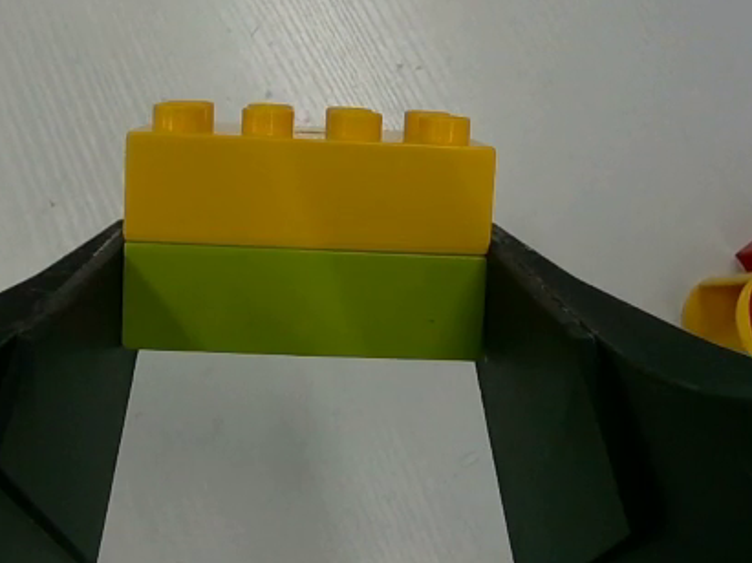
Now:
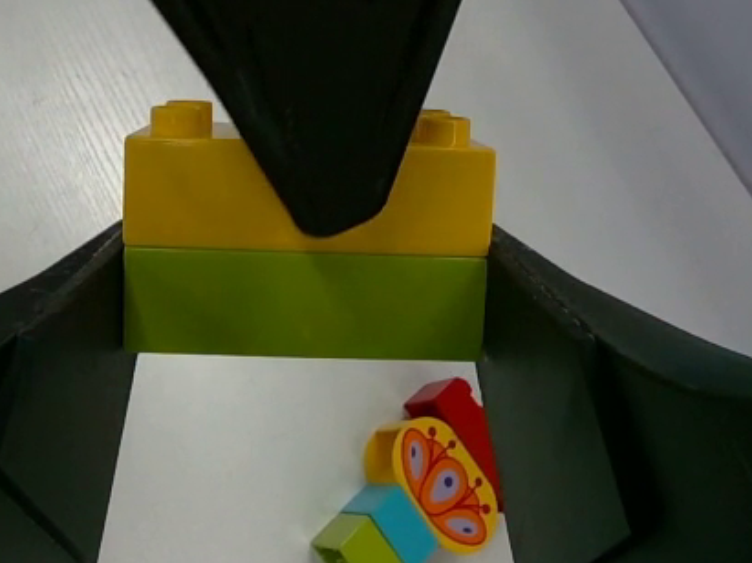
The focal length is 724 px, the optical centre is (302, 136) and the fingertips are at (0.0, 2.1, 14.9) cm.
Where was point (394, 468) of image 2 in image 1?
[739, 331]
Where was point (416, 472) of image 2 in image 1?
out of view
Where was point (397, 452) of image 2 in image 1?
[744, 311]
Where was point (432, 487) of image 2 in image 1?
out of view
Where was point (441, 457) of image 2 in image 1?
out of view
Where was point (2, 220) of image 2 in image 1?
[221, 17]
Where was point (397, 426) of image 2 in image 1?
[738, 279]
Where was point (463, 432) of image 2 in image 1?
out of view
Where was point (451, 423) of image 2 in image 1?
out of view
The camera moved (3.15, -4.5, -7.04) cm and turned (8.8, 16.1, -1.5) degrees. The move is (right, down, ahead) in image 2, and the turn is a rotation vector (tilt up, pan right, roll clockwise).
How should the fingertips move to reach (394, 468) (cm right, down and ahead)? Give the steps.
Match in image 1: (739, 331)
Lens distortion: small
With the camera's turn undone = (739, 331) rotated by (-8.8, -16.1, 1.5) degrees = (505, 434)
Shift in x = 505 - 394 = 111 px
Pixels from centre = 505 - 302 = 203 px
Depth = (focal length · move right - pixels from centre · move ahead) / shift = (724 · 3.15 - 203 · (-7.04)) / 111 = (2280.6 - (-1429.12)) / 111 = 3709.72 / 111 = 33.4 cm
Right of the camera ≈ 4.3 cm
Down from the camera ≈ 15.5 cm
Offset = (right, down, depth) - fingertips = (4.3, 15.5, 33.4) - (0.0, 2.1, 14.9) = (4.3, 13.4, 18.5) cm
Between the fingers? no
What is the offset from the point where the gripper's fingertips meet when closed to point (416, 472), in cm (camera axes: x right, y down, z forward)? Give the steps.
Match in image 1: out of view, so can't triangulate
Depth ≈ 32.6 cm
Right of the camera ≈ 5.2 cm
Down from the camera ≈ 15.3 cm
Offset = (right, down, depth) - fingertips = (5.2, 15.3, 32.6) - (0.0, 2.1, 14.9) = (5.2, 13.2, 17.7) cm
Between the fingers? no
